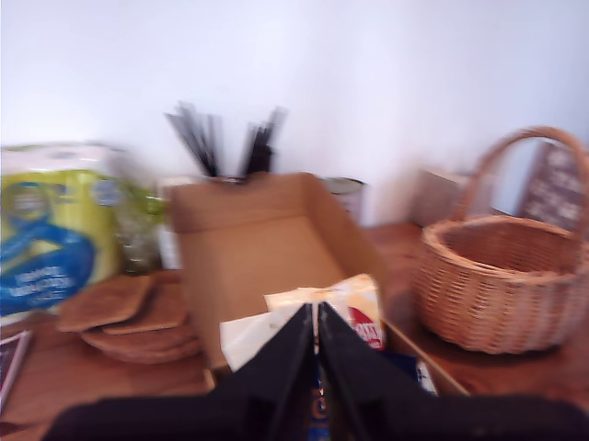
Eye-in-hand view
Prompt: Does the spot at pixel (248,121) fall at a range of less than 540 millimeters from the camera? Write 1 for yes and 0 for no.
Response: 0

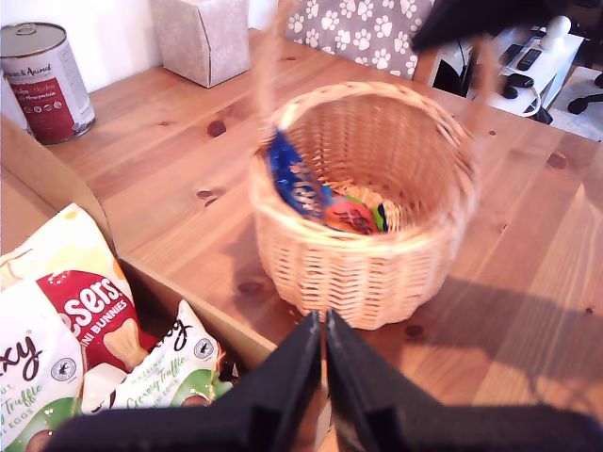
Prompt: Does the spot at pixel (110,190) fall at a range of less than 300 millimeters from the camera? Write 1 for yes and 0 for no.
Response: 0

